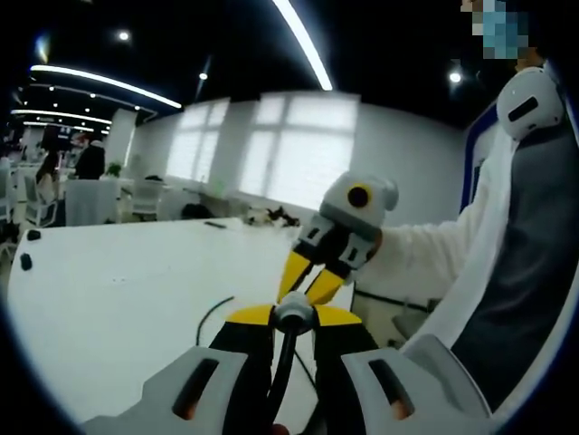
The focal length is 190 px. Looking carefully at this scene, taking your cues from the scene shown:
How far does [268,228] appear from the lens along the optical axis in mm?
1675

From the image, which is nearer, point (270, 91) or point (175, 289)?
point (175, 289)

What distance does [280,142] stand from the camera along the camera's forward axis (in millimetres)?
2628

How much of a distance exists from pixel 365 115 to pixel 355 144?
46.1 cm

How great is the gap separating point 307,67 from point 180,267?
2957 mm

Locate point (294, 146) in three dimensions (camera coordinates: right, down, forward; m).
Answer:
(0.035, -1.016, 2.562)

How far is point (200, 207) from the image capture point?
157.6 cm

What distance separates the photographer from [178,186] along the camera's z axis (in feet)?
11.10

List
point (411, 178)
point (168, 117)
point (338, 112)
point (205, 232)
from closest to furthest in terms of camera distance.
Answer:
1. point (205, 232)
2. point (411, 178)
3. point (338, 112)
4. point (168, 117)

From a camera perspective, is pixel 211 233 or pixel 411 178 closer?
pixel 211 233

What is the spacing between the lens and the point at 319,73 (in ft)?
5.73

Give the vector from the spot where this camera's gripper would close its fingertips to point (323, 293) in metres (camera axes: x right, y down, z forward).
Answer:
(0.023, 0.005, 0.039)

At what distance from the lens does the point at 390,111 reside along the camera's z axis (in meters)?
2.05

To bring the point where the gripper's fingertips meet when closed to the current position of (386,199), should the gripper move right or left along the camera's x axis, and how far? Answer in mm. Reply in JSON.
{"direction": "right", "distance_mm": 111}

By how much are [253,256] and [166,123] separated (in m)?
4.64

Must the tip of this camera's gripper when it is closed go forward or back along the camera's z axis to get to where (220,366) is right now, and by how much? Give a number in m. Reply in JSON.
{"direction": "back", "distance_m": 0.070}

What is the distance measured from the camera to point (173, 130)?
11.354 feet

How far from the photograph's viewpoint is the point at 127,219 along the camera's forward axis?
6.456ft

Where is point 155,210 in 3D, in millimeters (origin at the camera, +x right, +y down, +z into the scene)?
(-2047, -121, 2340)

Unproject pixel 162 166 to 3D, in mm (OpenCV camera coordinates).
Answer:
(-2998, -1213, 3584)

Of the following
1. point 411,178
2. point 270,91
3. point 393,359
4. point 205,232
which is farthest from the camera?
point 270,91

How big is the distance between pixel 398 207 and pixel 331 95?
5.982ft

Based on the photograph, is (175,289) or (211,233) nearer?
(175,289)

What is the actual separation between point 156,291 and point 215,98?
3.84 meters

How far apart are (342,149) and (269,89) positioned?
1.62 metres

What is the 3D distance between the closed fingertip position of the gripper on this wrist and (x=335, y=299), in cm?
63.1

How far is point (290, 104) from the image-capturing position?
254.3 cm
